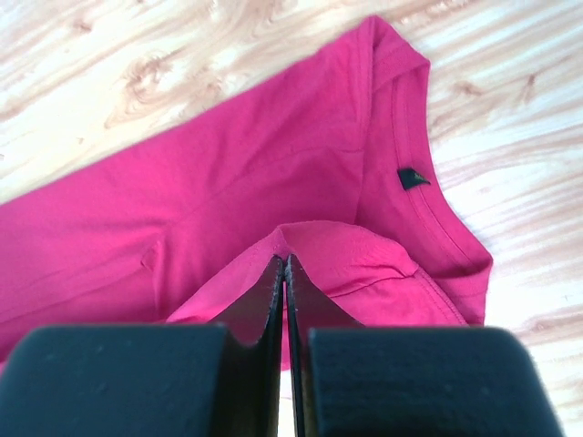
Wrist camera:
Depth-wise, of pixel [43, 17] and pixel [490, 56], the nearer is pixel [490, 56].
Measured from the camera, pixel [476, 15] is 24 cm away.
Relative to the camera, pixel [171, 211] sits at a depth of 30 cm.
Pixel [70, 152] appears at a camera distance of 31 cm.
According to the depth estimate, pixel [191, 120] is 28 cm from the camera.
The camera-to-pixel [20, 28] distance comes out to 30 cm.
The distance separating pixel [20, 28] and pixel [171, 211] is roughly 21 cm.
